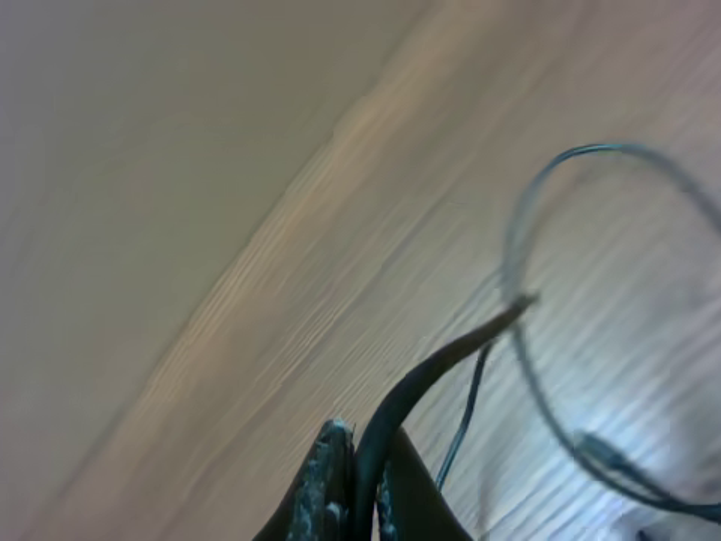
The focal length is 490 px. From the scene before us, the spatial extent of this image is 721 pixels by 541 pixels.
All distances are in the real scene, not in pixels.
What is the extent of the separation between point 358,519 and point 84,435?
633 mm

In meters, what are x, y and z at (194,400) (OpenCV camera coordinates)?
(-0.179, 0.140, 0.533)

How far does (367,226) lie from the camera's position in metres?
0.47

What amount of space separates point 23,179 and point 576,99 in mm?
456

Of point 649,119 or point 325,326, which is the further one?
point 325,326

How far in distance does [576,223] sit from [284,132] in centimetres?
30.4

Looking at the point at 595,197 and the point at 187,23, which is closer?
the point at 595,197

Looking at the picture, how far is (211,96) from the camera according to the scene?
0.45 meters

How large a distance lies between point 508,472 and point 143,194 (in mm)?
395

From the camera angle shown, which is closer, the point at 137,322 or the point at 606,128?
the point at 606,128

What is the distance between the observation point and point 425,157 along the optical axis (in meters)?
0.46

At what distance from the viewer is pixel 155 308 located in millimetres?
546

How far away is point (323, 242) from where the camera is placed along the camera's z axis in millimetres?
497

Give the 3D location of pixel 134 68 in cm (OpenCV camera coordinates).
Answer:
(-18.4, -16.5, 40.1)

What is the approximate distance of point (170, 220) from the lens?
0.50 m

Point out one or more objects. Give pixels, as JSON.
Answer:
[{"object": "cable", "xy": [442, 361]}]

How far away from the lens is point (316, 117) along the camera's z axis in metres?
0.52

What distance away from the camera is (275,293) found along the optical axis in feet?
1.69
